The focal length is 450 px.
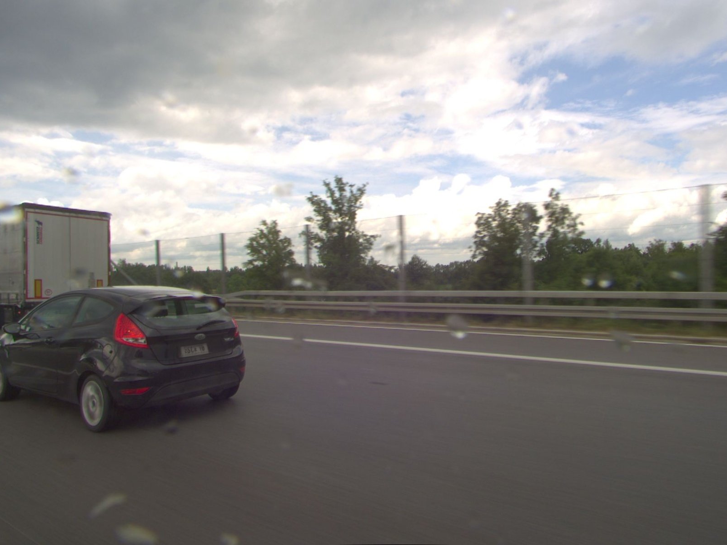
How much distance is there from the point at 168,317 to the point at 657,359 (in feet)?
27.4

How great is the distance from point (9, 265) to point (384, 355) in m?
13.9

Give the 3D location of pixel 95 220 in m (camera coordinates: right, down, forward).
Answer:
(-8.88, -1.67, 15.44)

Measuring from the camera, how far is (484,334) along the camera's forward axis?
499 inches

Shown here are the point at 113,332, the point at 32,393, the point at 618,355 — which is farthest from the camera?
the point at 618,355

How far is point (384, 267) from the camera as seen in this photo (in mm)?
46134

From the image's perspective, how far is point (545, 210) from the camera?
43.4 metres

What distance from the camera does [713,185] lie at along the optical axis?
11605 millimetres

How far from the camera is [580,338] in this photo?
37.4ft

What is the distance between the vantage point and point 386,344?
1081cm

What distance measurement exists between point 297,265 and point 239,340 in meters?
39.9

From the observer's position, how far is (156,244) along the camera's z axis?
27493 millimetres

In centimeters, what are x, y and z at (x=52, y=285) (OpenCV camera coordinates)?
(-956, 41, 1440)

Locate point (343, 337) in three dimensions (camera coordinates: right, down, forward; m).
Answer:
(-0.54, 1.70, 12.22)

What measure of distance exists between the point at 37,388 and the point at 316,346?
5977 mm

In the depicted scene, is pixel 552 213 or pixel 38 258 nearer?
pixel 38 258

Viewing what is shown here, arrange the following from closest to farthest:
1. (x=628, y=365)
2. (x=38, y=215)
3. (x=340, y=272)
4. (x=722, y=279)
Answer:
(x=628, y=365), (x=38, y=215), (x=722, y=279), (x=340, y=272)

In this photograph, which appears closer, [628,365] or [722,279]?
[628,365]

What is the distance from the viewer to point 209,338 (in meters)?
4.03

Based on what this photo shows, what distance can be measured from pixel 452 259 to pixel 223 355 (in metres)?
13.3

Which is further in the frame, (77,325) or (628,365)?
(628,365)

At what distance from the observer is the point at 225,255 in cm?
2424

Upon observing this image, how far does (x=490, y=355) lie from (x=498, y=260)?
70.8 feet
